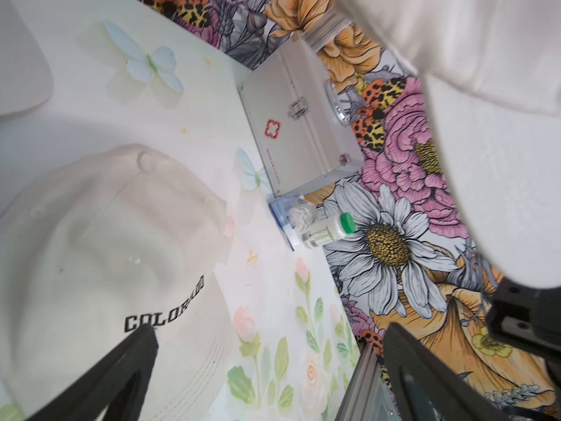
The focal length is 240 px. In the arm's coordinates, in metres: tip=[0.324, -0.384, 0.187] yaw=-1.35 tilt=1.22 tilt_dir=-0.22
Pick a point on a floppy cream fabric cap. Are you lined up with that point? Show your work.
Floppy cream fabric cap: at (96, 258)
Spot straight below the gripper: (105, 348)
Gap right in the picture ≈ -0.044 m
Gap up in the picture ≈ 0.046 m
Picture right, in the arm's axes = (cos(yaw), sin(yaw)) = (cos(-1.35), sin(-1.35)) = (0.219, -0.976)
Picture up, in the arm's axes = (-sin(yaw), cos(yaw)) = (0.976, 0.219)
Move = gap right * picture right + gap up * picture up = -0.044 * (0.219, -0.976) + 0.046 * (0.976, 0.219) = (0.035, 0.053) m
Target = tip + move = (0.324, -0.384) + (0.035, 0.053) = (0.359, -0.331) m
Length of the move = sqrt(0.035^2 + 0.053^2) = 0.064 m
Lined up (within 0.02 m)? 0.064 >= 0.02, so no
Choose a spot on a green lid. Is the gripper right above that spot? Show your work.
Green lid: at (346, 218)
Spot straight below the gripper: (105, 348)
Gap right in the picture ≈ 0.325 m
Gap up in the picture ≈ 0.212 m
Picture right, in the arm's axes = (cos(yaw), sin(yaw)) = (cos(-1.35), sin(-1.35)) = (0.219, -0.976)
Picture up, in the arm's axes = (-sin(yaw), cos(yaw)) = (0.976, 0.219)
Move = gap right * picture right + gap up * picture up = 0.325 * (0.219, -0.976) + 0.212 * (0.976, 0.219) = (0.278, -0.271) m
Target = tip + move = (0.324, -0.384) + (0.278, -0.271) = (0.602, -0.655) m
Length of the move = sqrt(0.278^2 + (-0.271)^2) = 0.388 m
Lined up (within 0.02 m)? 0.388 >= 0.02, so no
